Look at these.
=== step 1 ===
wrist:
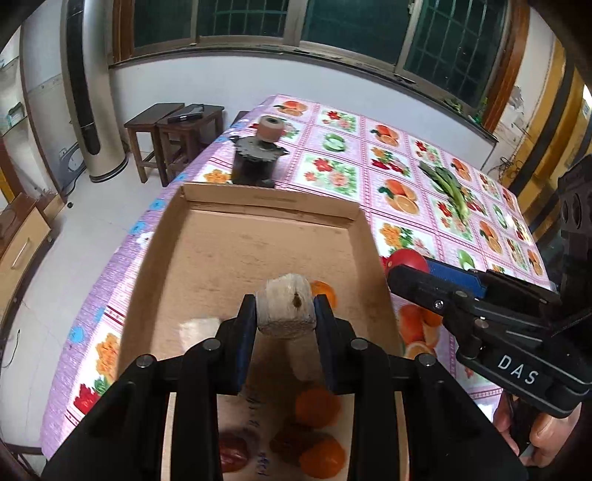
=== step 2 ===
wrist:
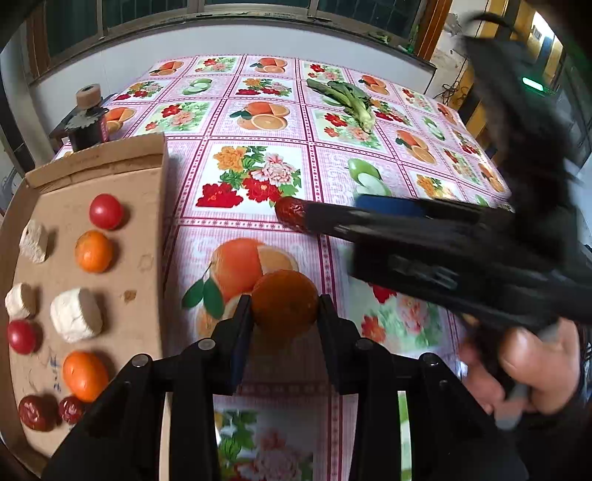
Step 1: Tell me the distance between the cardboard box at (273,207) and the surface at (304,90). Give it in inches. 45.5 inches
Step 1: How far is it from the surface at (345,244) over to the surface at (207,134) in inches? 56.9 inches
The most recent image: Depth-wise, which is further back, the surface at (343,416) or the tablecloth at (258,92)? the tablecloth at (258,92)
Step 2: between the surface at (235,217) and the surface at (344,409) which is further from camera the surface at (235,217)
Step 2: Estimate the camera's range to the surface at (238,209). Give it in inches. 7.4 inches
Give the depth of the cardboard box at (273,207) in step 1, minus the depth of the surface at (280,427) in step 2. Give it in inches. 5.7 inches
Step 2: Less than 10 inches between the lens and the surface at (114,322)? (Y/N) Y
